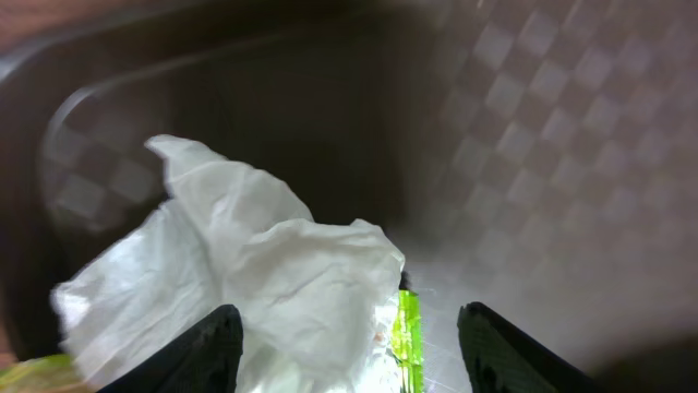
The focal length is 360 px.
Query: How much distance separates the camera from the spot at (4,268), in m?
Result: 0.119
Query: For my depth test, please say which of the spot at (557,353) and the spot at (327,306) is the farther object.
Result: spot at (557,353)
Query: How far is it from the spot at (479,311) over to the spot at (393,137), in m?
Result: 0.066
